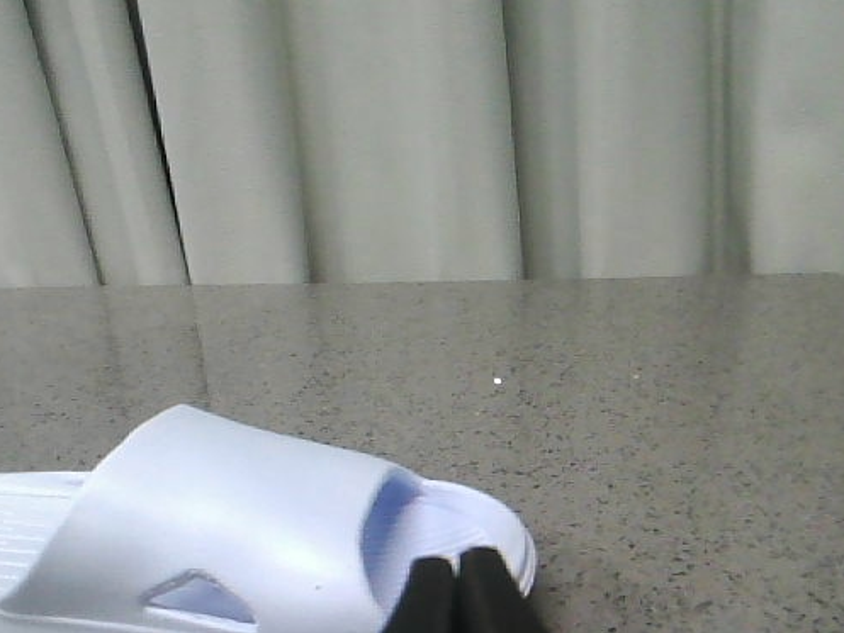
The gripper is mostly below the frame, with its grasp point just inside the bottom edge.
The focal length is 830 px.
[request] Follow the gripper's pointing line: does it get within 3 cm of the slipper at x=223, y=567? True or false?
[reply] False.
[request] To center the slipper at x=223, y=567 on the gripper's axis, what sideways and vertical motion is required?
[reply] Go 6.2 cm to the left and 5.2 cm down.
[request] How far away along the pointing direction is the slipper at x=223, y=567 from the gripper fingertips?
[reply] 9.3 cm more.
